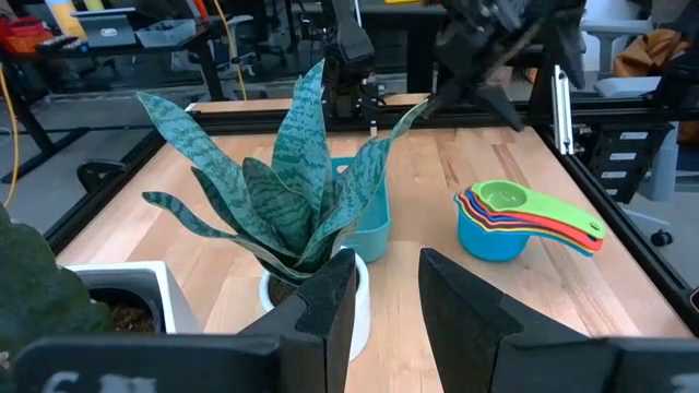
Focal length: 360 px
**Question:** The distance from the gripper fingertips to the basket @ x=367, y=240 is what, in centimetres?
**Answer:** 27.8

